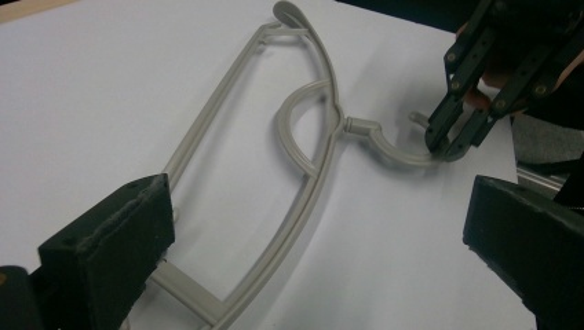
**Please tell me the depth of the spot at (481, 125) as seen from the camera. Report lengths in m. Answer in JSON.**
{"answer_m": 0.205}

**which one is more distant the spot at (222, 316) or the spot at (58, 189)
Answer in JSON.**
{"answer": "spot at (58, 189)"}

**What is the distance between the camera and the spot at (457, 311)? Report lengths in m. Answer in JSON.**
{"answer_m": 0.165}

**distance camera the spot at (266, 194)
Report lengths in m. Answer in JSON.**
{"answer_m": 0.203}

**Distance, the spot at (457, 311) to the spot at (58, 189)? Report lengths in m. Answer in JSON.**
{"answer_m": 0.249}

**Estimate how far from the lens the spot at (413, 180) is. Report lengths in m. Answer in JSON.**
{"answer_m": 0.229}

